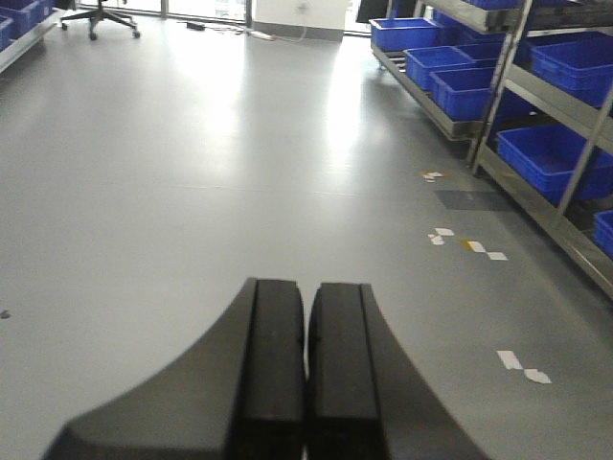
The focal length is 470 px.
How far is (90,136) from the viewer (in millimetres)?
2324

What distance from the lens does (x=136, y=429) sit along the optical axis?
0.062 meters

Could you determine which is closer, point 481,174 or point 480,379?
point 480,379

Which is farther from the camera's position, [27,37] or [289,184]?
[27,37]

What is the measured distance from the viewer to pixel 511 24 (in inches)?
83.20

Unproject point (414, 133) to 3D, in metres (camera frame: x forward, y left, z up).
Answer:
(2.797, -0.698, 0.444)

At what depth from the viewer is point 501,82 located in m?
2.191

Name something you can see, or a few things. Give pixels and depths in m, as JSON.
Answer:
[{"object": "shelf", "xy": [565, 108], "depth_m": 1.831}]

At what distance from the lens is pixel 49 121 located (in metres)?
2.418

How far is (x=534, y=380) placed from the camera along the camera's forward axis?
1336mm

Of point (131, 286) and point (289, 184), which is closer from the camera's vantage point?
point (131, 286)

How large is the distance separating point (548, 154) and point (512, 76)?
43.0 cm

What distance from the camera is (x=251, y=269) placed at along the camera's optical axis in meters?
1.605

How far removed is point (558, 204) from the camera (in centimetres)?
193.3

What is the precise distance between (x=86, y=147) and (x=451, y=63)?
2213 millimetres

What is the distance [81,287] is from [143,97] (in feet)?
5.486

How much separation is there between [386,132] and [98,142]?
5.114 ft

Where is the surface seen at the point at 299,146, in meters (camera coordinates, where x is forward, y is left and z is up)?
(2.493, -0.018, 0.332)
